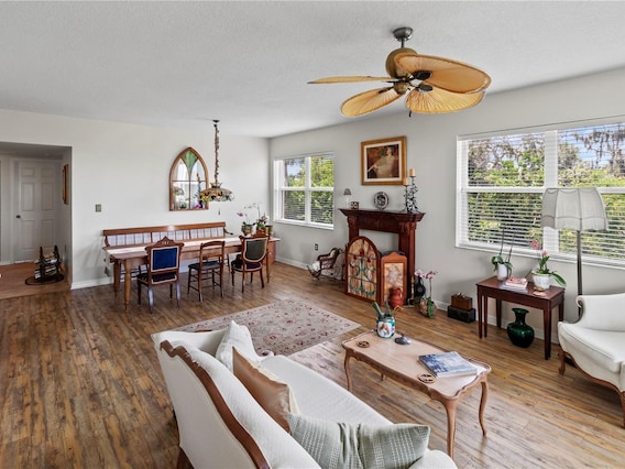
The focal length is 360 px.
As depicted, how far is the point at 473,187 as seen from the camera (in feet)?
14.0

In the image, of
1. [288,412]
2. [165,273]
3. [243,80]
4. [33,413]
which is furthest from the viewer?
[165,273]

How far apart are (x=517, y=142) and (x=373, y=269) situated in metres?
2.21

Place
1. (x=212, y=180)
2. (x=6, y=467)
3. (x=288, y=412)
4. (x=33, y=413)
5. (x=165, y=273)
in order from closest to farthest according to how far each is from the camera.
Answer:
(x=288, y=412), (x=6, y=467), (x=33, y=413), (x=165, y=273), (x=212, y=180)

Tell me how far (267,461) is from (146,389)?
208 centimetres

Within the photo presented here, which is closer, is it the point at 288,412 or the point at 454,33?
the point at 288,412

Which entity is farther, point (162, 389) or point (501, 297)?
point (501, 297)

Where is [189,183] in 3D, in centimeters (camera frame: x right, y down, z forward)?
(-221, -92, 637)

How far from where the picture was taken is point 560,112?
350 centimetres

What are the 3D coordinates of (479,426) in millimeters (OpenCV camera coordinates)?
(1055, 1219, 2306)

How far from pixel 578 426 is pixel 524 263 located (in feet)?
6.00

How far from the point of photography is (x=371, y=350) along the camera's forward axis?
2.46m

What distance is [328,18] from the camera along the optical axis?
2.24 m

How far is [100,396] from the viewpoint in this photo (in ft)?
8.37

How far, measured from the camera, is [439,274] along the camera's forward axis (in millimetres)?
4592

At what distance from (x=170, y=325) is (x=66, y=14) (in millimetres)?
2972

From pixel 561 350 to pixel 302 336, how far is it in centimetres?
227

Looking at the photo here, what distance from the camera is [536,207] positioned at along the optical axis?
12.4 feet

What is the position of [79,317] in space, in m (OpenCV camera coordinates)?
(-2.74, 0.98, 4.13)

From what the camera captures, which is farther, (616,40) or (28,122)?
(28,122)

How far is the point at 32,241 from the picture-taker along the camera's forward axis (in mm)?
7229

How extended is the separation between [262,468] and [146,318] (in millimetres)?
3668

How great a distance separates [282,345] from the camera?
351 cm
